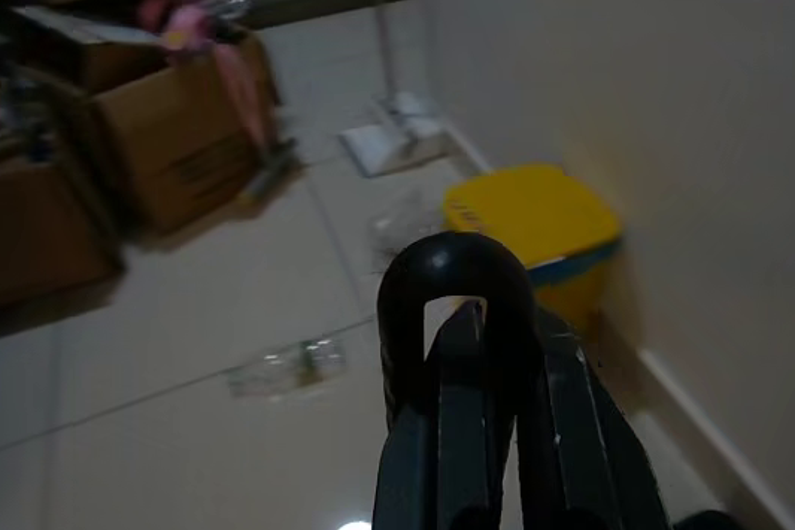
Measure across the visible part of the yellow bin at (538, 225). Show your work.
Real size ≈ 24.3 cm
Opposite edges: (479, 176), (605, 280)
Size in the image = √((605 − 479)² + (280 − 176)²) = 163 px
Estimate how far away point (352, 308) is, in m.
1.06
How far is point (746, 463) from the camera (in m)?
0.75
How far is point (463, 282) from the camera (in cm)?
8.0
